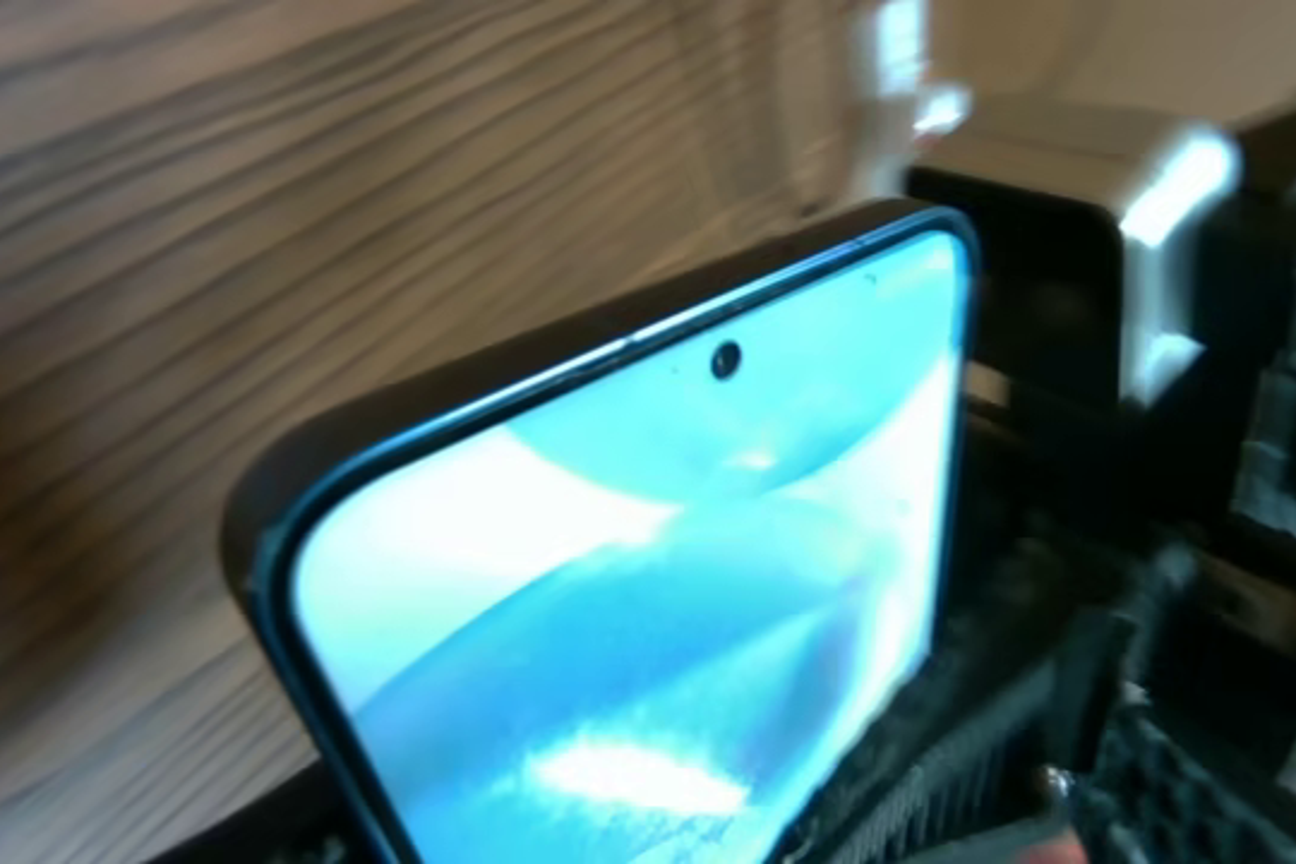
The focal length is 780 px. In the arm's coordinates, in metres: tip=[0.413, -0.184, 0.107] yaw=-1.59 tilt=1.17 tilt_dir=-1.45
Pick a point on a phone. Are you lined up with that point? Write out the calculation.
Phone: at (546, 649)
Spot straight below the gripper: (146, 530)
Offset right in the picture ~ -0.026 m, ignoring height (the point only appears right of the landing spot because of the viewpoint)
Offset up in the picture ~ 0.022 m, ignoring height (the point only appears below the landing spot because of the viewpoint)
Picture right, in the arm's axes = (cos(yaw), sin(yaw)) = (cos(-1.59), sin(-1.59)) = (-0.019, -1.000)
Picture up, in the arm's axes = (-sin(yaw), cos(yaw)) = (1.000, -0.019)
Move = offset right * picture right + offset up * picture up = -0.026 * (-0.019, -1.000) + 0.022 * (1.000, -0.019) = (0.022, 0.026) m
Target = tip + move = (0.413, -0.184) + (0.022, 0.026) = (0.435, -0.158) m
Distance to move = sqrt(0.022**2 + 0.026**2) = 0.034 m
Lined up (within 0.02 m)? 0.034 >= 0.02, so no
